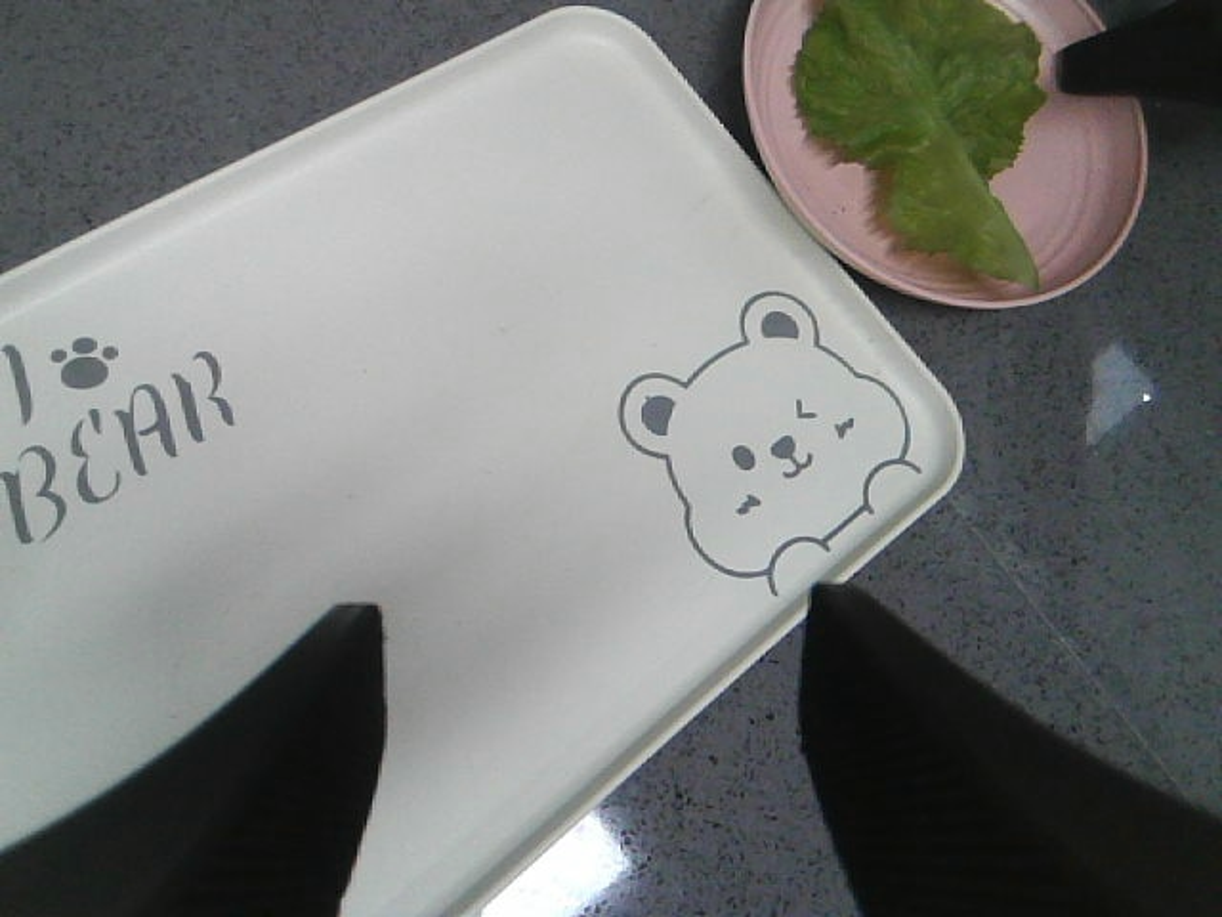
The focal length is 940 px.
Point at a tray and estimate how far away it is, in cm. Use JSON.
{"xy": [489, 362], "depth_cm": 36.8}
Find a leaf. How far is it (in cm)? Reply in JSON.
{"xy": [923, 90], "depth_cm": 43.8}
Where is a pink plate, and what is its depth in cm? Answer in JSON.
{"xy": [1072, 191], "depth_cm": 45.8}
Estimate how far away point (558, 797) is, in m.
0.323
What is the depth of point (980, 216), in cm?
42.0
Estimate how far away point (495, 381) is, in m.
0.366
